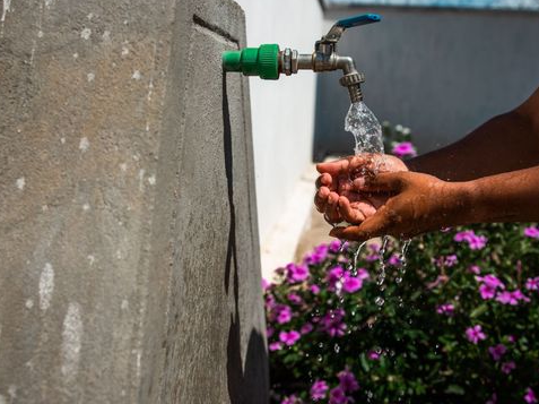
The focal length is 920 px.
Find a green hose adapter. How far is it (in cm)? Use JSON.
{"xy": [254, 61], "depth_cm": 112.6}
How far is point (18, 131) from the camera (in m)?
0.98
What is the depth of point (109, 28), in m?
0.98
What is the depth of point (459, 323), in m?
1.70
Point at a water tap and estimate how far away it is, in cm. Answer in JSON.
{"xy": [296, 61], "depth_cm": 113.9}
